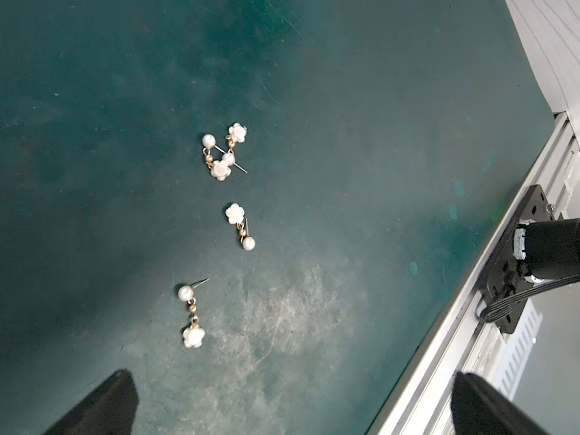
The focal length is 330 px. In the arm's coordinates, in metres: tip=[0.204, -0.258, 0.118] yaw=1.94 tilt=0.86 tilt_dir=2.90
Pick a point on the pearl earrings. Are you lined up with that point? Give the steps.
Pearl earrings: at (240, 225)
Going straight down, the gripper lands at: (191, 340)
Gap right in the picture ≈ 0.026 m
Gap up in the picture ≈ 0.063 m
Picture right, in the arm's axes = (cos(yaw), sin(yaw)) = (cos(1.94), sin(1.94)) = (-0.361, 0.933)
Picture up, in the arm's axes = (-sin(yaw), cos(yaw)) = (-0.933, -0.361)
Move = gap right × picture right + gap up × picture up = 0.026 × (-0.361, 0.933) + 0.063 × (-0.933, -0.361) = (-0.068, 0.002) m
New position = tip + move = (0.204, -0.258) + (-0.068, 0.002) = (0.136, -0.256) m
Length of the move = √((-0.068)² + 0.002²) = 0.068 m
Lined up (within 0.02 m)? 0.068 ≥ 0.02, so no
